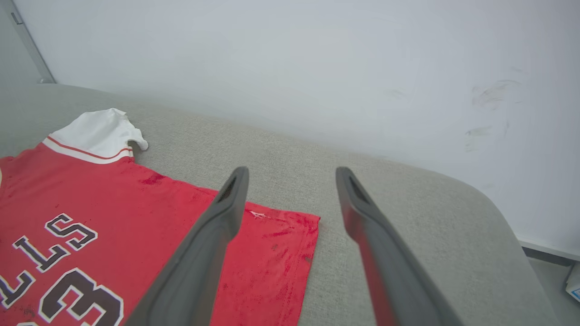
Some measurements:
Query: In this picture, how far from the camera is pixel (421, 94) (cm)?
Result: 48.8 cm
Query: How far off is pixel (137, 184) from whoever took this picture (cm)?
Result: 29.3 cm
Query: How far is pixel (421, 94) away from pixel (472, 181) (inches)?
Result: 11.6 in
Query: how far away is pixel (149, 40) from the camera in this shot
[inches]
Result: 23.9 in
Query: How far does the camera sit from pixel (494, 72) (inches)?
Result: 16.6 in
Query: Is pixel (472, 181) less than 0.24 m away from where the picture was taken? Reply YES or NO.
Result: NO
